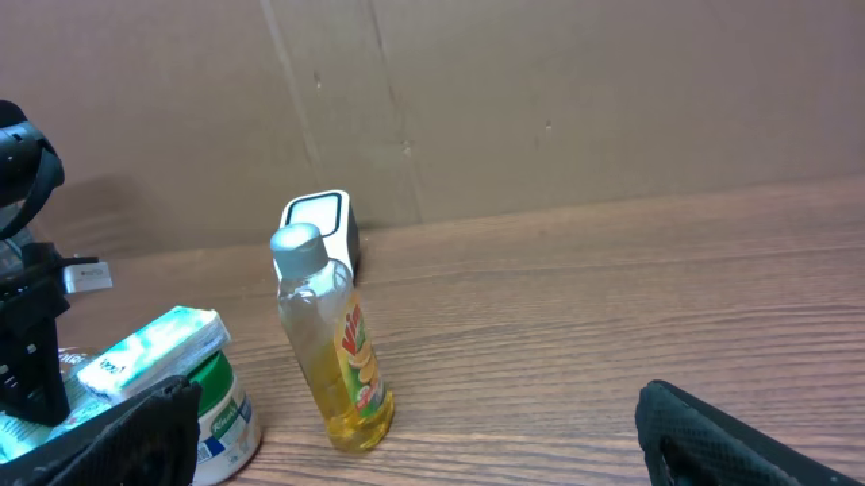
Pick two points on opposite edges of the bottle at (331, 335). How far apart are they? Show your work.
Real size ≈ 4.6 cm
Edge pixels: (293, 349), (363, 325)
Size in pixels = √((363 − 293)² + (349 − 325)²) = 74 px
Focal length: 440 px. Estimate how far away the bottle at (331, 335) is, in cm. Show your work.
Distance from the camera = focal length × real size / size in pixels = 440 × 4.6 / 74 = 27.4 cm
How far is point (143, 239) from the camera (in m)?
0.78
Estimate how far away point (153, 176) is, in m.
0.72
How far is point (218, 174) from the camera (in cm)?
69.0
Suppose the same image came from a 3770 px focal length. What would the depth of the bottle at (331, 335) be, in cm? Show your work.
Distance from the camera = focal length × real size / size in pixels = 3770 × 4.6 / 74 = 234.4 cm
